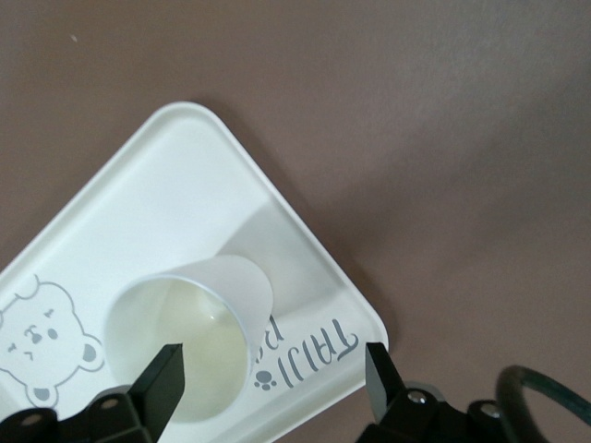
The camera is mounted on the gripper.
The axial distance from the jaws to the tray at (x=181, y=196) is 9 cm.
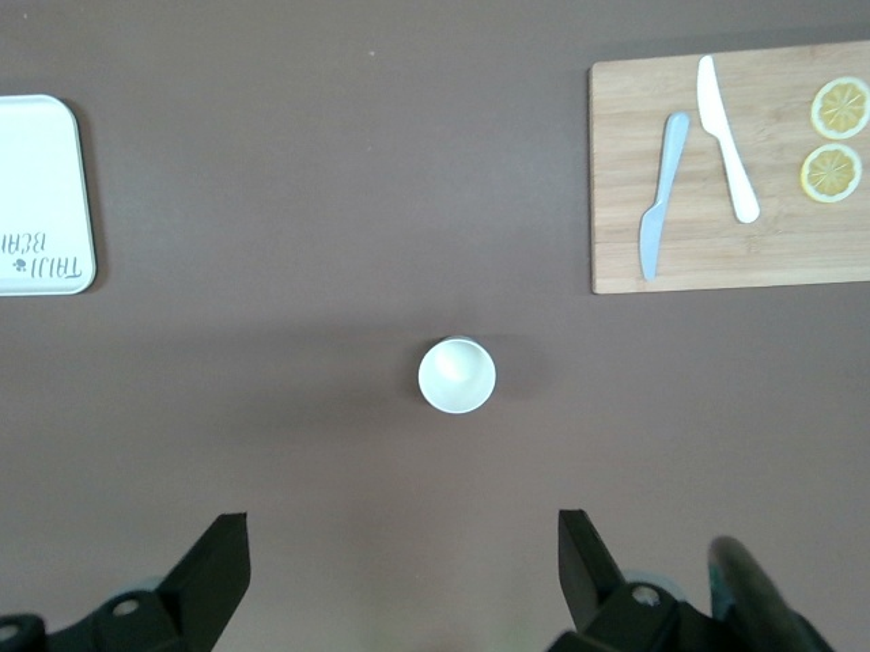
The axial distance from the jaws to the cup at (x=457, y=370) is 42 cm.
